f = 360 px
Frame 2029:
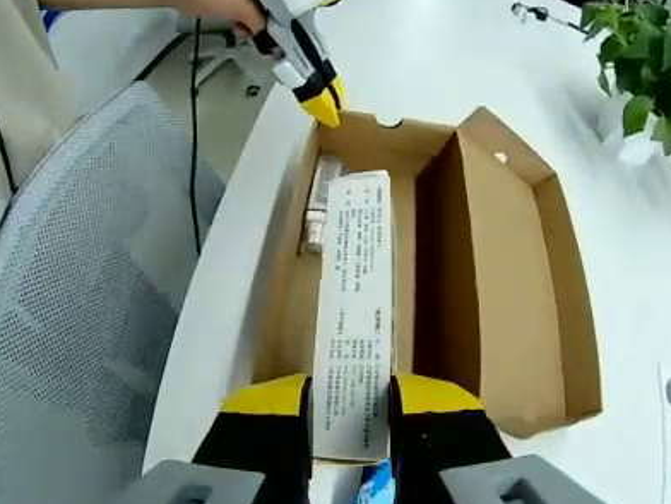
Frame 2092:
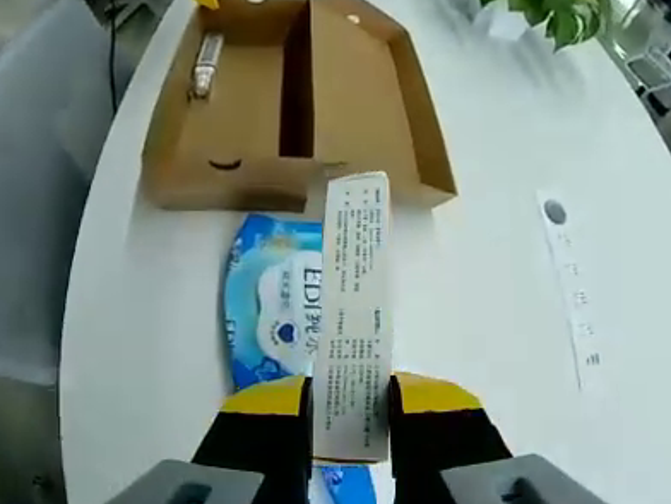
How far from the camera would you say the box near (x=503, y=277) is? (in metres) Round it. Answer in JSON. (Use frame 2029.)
{"value_m": 0.29}
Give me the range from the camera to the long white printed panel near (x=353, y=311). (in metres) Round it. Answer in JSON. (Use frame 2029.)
{"value_m": 0.13}
